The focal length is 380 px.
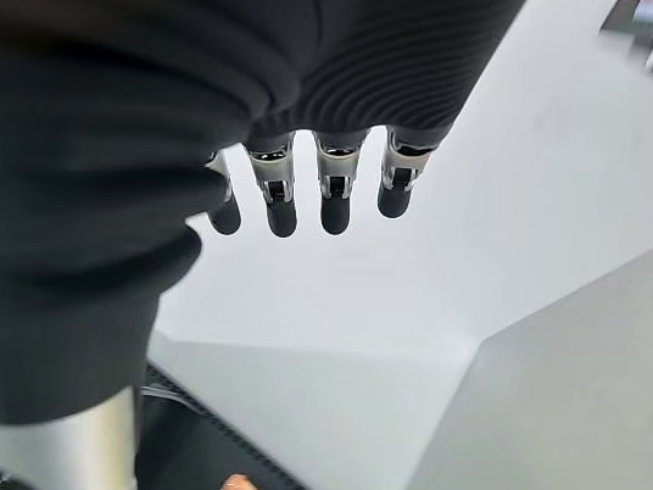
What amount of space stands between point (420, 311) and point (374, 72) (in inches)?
26.60

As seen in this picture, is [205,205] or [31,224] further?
[205,205]

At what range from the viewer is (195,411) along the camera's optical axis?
2.291 feet

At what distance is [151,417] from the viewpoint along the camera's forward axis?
701mm

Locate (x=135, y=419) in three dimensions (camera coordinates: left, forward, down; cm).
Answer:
(3.7, 7.3, 3.4)

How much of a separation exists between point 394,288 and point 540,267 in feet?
0.84

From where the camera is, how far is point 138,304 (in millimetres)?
60

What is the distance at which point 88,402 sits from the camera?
0.06 meters

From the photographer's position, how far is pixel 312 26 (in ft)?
0.19

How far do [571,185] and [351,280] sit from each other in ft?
1.41

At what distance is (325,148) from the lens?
0.418ft

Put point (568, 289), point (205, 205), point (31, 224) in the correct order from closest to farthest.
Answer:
point (31, 224) < point (205, 205) < point (568, 289)

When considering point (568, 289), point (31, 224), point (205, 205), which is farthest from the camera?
point (568, 289)

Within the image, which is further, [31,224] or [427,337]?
[427,337]

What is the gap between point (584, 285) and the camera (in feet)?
1.95

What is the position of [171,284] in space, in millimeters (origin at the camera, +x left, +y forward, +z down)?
(27, 67, 7)

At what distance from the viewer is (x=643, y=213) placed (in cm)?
68.2

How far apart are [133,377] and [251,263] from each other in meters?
0.69

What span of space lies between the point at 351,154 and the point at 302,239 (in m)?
0.62

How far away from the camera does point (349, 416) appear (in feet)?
2.27

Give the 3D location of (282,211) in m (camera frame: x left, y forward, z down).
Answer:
(0.022, 0.185, -0.016)

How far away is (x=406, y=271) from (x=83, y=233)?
0.70 metres

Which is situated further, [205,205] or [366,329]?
[366,329]
